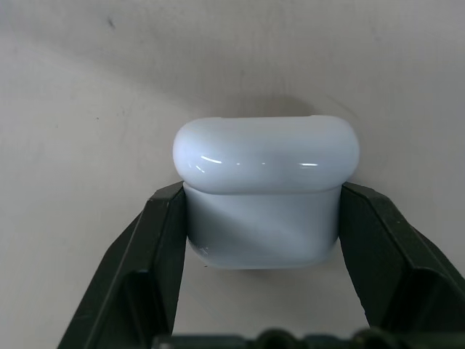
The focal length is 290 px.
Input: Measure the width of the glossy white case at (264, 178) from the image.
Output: The width across the glossy white case at (264, 178) works out to 2 inches.
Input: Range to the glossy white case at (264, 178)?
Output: The estimated depth of the glossy white case at (264, 178) from the camera is 3 inches.
